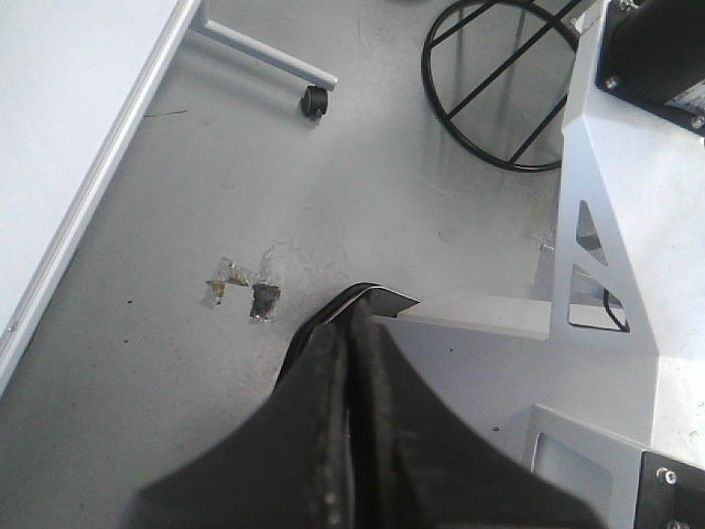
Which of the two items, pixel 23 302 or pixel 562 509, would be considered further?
pixel 23 302

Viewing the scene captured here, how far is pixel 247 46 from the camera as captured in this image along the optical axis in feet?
3.499

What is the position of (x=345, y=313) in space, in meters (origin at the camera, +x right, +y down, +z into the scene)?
(-0.014, 0.129, 0.949)

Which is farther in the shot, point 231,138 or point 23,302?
point 231,138

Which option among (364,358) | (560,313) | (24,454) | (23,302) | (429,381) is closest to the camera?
(364,358)

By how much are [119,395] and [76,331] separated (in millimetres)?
129

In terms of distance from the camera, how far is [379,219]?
1133 millimetres

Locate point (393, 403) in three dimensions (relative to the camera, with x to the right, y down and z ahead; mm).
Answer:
(6, 25, 84)

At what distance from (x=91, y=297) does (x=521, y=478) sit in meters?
0.992

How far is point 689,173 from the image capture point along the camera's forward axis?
39.5 cm

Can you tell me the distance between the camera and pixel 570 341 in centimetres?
51.6

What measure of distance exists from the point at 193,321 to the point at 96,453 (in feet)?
0.829

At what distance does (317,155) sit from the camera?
112.8cm

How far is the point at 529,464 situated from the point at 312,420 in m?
0.476

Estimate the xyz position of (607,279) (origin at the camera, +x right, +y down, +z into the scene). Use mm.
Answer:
(203, 31, 435)

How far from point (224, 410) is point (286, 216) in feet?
1.241

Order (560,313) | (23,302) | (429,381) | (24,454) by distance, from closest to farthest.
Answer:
(23,302) → (560,313) → (429,381) → (24,454)

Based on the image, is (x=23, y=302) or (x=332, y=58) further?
(x=332, y=58)

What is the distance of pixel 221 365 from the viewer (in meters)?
0.967

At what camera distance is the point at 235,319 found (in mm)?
994

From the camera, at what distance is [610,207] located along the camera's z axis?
1.282 feet

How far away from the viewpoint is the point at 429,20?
1.305 metres

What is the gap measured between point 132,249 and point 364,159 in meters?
0.496
